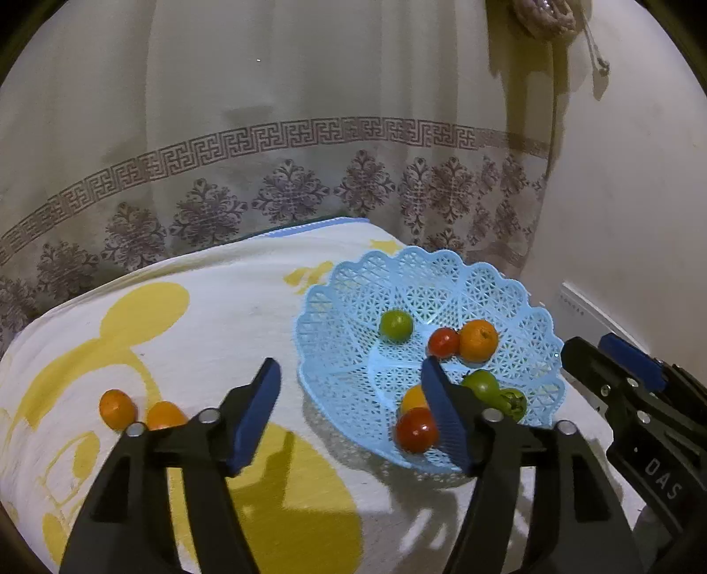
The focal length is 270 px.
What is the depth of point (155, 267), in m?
0.338
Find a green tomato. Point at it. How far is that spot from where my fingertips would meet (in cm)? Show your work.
Where the fingertips would meet: pixel (350, 362), depth ~ 13.1 cm
Green tomato: pixel (396, 326), depth ~ 23.0 cm
Forward = object depth - fingertip depth = 23.0 - 13.1 = 9.9 cm
Right of the fingertips ~ 3.9 cm
Down from the fingertips ~ -0.5 cm
Distance = sqrt(forward**2 + right**2 + down**2) = sqrt(9.9**2 + 3.9**2 + (-0.5)**2) = 10.7 cm
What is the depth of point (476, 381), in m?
0.177
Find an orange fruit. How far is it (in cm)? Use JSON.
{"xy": [413, 398], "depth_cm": 17.1}
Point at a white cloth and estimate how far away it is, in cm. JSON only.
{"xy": [230, 309], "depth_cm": 28.6}
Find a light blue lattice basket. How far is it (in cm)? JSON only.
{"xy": [336, 309], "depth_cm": 23.4}
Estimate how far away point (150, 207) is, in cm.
35.4
